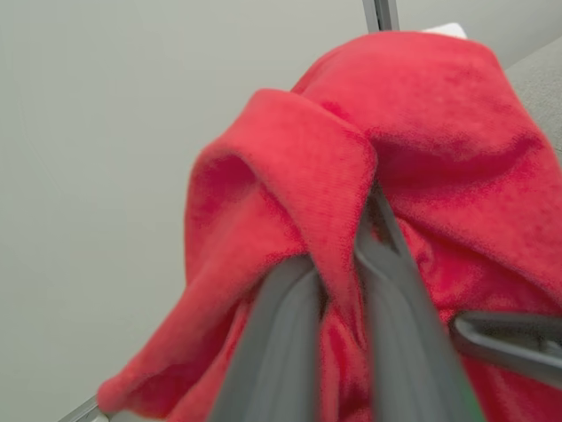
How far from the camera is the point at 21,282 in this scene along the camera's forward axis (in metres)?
0.632

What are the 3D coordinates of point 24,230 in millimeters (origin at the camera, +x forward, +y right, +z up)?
(607, -320, -22)

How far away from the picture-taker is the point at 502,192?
0.091 meters

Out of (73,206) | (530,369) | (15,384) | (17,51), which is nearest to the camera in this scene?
(530,369)

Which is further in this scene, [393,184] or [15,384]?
[15,384]

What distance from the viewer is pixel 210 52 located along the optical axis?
62.0cm

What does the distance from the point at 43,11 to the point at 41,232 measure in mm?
276

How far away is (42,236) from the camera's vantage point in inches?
24.44

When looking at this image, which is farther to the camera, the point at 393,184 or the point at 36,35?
the point at 36,35

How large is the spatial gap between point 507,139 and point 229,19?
1.959 ft

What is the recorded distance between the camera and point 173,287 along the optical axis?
75.7 centimetres

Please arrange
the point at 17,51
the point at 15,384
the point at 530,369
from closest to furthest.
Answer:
the point at 530,369 → the point at 17,51 → the point at 15,384

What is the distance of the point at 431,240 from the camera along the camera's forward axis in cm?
9.8

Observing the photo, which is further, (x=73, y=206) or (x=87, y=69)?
(x=73, y=206)

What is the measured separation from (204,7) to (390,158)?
57.6cm

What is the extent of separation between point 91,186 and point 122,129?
0.086 metres

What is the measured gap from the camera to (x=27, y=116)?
1.803ft

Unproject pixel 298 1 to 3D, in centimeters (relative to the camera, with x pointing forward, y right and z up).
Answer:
(64.8, 2.6, 32.6)

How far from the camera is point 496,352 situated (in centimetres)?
8.9

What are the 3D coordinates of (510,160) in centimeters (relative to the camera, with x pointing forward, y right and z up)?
(8.9, 5.1, 1.1)

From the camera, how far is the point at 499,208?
9.0cm

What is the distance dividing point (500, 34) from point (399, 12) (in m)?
0.338
